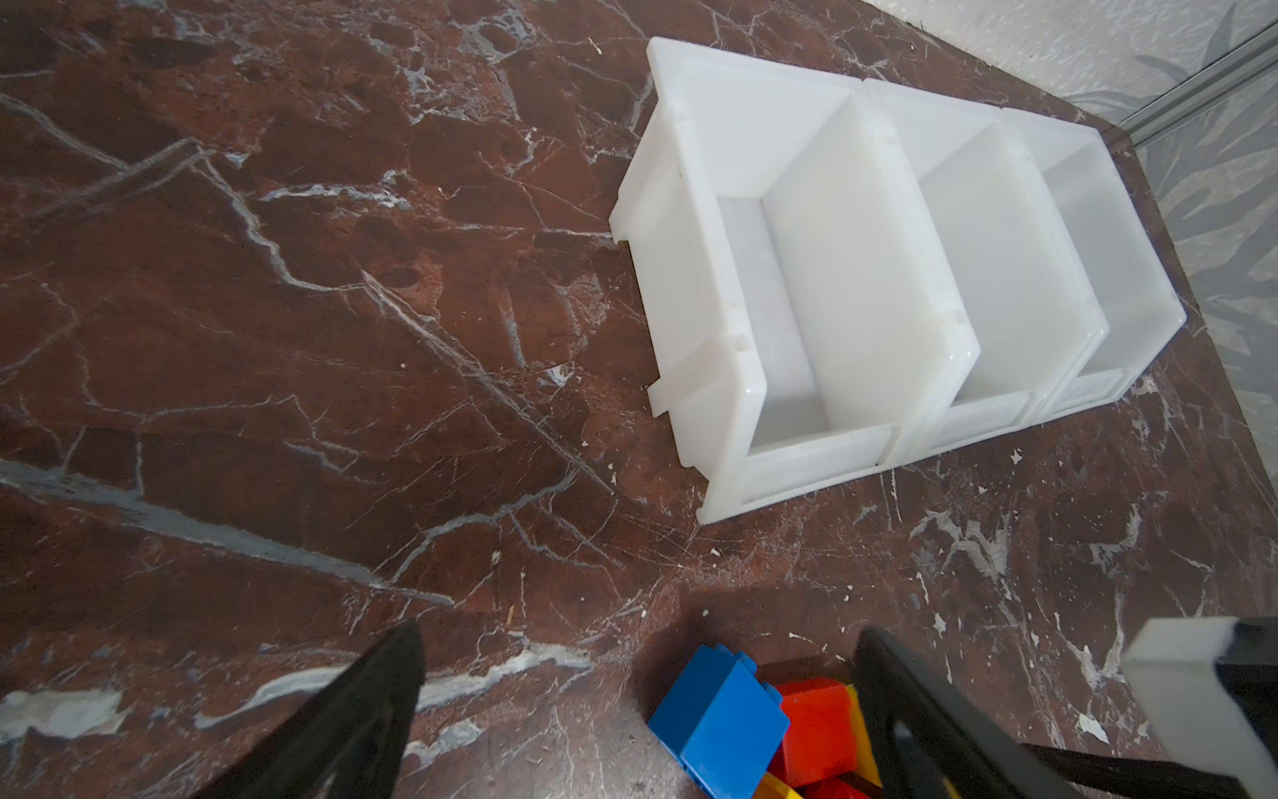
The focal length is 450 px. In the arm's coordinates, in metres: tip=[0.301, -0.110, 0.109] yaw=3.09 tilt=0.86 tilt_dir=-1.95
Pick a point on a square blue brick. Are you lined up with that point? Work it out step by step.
Square blue brick: pixel (719, 720)
Spot straight below the gripper: (543, 612)
Gap right in the image ≈ 0.063 m
Gap up in the image ≈ -0.034 m
Image right, in the arm's axes = (cos(yaw), sin(yaw)) = (cos(3.09), sin(3.09)) = (-0.999, 0.052)
Image up, in the arm's axes = (-sin(yaw), cos(yaw)) = (-0.052, -0.999)
Move = gap right × image right + gap up × image up = 0.063 × (-0.999, 0.052) + (-0.034) × (-0.052, -0.999) = (-0.061, 0.037) m
Target = tip + move = (0.301, -0.110) + (-0.061, 0.037) = (0.240, -0.073) m
Length of the move = √((-0.061)² + 0.037²) = 0.071 m
Lined up (within 0.02 m)? 0.071 ≥ 0.02, so no
